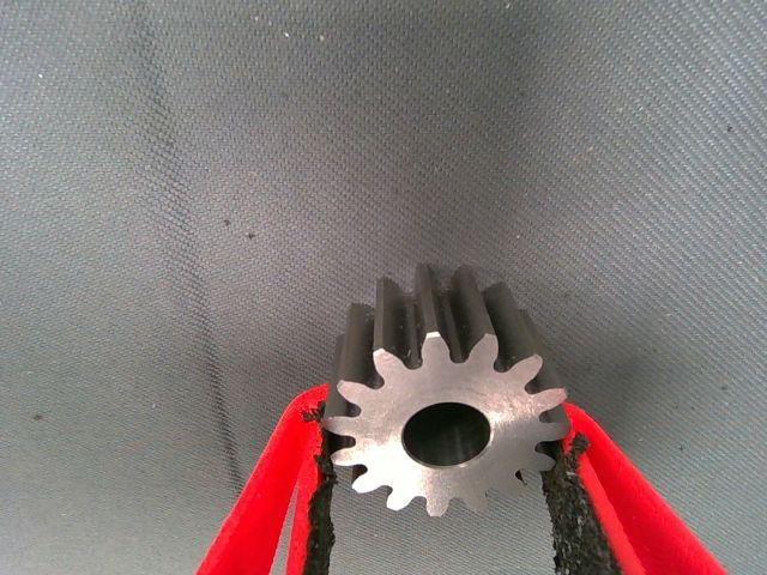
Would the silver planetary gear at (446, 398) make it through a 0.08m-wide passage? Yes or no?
Yes.

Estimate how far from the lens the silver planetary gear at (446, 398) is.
2.9in.

